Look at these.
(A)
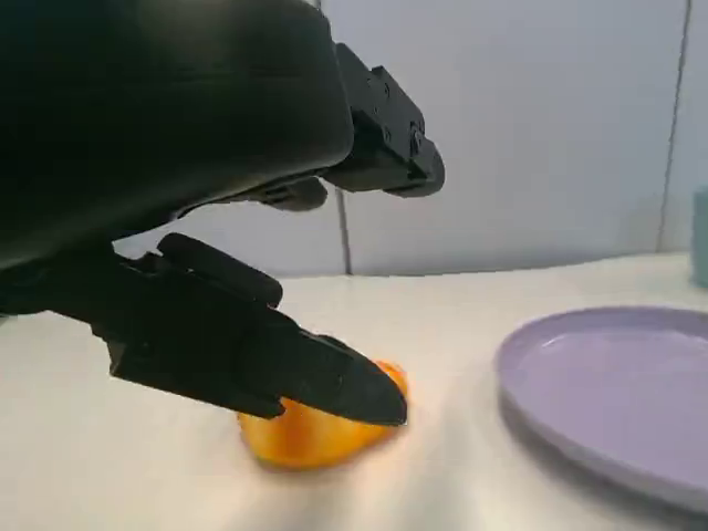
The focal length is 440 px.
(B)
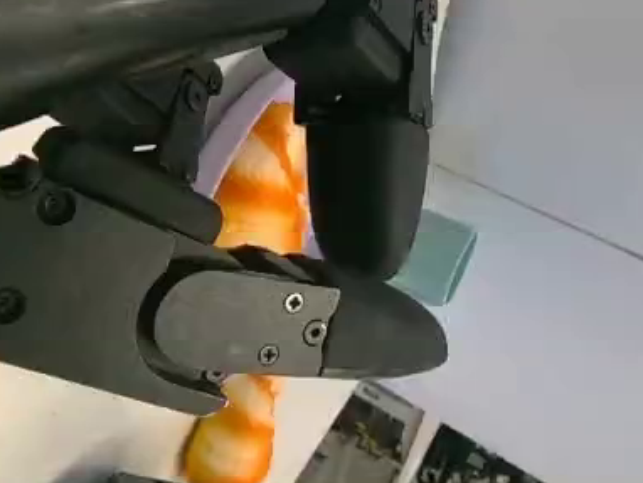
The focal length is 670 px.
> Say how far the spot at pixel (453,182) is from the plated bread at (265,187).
Roughly 0.352 m in a straight line.
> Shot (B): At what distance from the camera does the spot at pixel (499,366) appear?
That's 0.698 m.
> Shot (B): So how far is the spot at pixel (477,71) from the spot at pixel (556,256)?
Straight line: 0.184 m.
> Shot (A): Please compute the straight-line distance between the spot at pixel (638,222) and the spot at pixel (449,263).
About 0.241 m, straight-line.
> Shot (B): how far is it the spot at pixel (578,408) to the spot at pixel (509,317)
Around 0.114 m, point to point.
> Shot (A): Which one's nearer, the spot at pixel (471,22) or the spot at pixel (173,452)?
The spot at pixel (173,452).
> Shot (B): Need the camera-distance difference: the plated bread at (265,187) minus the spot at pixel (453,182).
My estimate is -0.317 m.
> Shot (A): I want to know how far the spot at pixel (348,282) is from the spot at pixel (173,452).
Roughly 0.325 m in a straight line.
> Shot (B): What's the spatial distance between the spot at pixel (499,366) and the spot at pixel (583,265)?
It comes to 0.162 m.
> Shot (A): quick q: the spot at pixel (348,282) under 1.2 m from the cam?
Yep.
